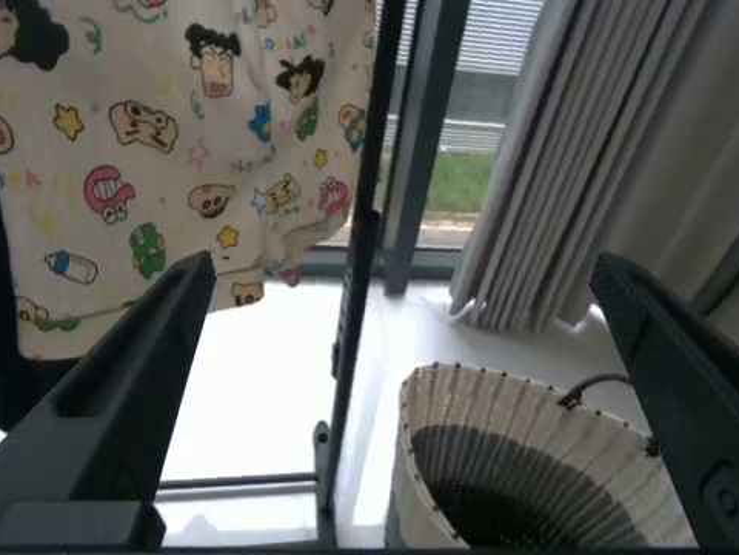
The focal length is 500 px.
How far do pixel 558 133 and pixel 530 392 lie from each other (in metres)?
0.70

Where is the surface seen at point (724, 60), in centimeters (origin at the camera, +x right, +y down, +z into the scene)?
(89.5, -54.5, 125.0)

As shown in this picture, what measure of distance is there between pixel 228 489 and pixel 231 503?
0.117 ft

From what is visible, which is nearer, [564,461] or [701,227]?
[564,461]

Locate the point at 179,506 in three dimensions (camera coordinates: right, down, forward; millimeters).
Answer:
(-411, 495, 1070)

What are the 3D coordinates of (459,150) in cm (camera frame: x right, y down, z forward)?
(26.9, -37.9, 148.3)

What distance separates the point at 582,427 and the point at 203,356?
39.12 inches

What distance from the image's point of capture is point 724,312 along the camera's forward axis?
1543mm

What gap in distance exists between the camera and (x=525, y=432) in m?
0.91

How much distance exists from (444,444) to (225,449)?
0.56 metres

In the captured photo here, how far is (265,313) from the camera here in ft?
5.02

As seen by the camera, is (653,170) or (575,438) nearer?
(575,438)

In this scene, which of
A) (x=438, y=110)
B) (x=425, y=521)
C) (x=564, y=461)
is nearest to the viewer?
(x=425, y=521)

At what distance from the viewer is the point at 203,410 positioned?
1.29 metres

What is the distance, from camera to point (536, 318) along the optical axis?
5.279 feet

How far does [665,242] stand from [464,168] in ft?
2.12

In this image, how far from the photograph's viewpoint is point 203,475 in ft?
3.81

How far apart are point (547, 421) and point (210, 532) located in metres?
0.72

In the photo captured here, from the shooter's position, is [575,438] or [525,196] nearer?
[575,438]

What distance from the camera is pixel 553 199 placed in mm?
1346

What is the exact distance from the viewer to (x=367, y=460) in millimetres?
1249

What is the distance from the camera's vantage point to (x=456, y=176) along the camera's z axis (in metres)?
1.54

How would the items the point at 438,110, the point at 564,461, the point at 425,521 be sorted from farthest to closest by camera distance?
the point at 438,110 > the point at 564,461 > the point at 425,521
